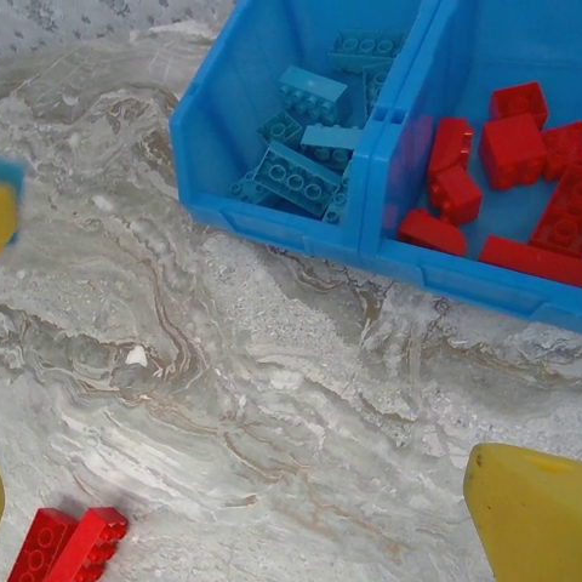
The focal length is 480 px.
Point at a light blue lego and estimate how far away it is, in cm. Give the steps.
Location: (314, 96)
Edge pixels: (279, 85), (350, 110)
Apparent size = √((350 − 279)² + (110 − 85)²) = 75 px
True size ≈ 6.7 cm
Depth = focal length × true size ÷ apparent size = 480 × 6.7 ÷ 75 = 42.9 cm
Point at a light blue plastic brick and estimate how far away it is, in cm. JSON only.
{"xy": [360, 49], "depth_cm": 42.5}
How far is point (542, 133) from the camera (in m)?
0.339
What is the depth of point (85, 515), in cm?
33.9
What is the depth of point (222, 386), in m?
0.374
